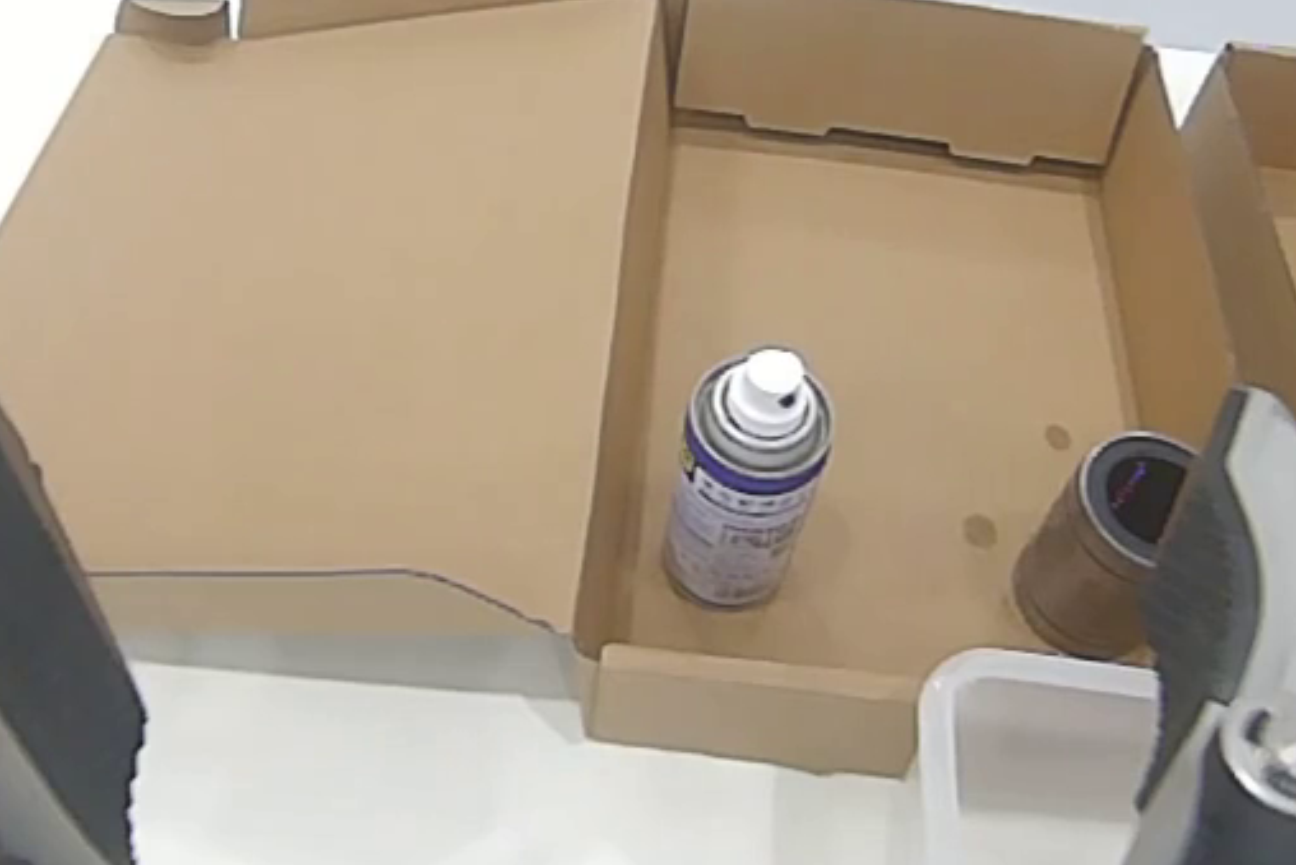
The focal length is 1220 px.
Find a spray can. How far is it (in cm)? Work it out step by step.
Pixel: (748, 486)
Opposite edges: (680, 467), (813, 489)
Size in pixels = √((813 - 680)² + (489 - 467)²) = 135 px
Real size ≈ 4.0 cm
Depth = focal length × real size / size in pixels = 1220 × 4.0 / 135 = 36.1 cm
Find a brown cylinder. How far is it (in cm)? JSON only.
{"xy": [1105, 539], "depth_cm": 37.4}
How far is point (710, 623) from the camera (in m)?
0.42
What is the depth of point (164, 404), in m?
0.43
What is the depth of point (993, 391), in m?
0.49
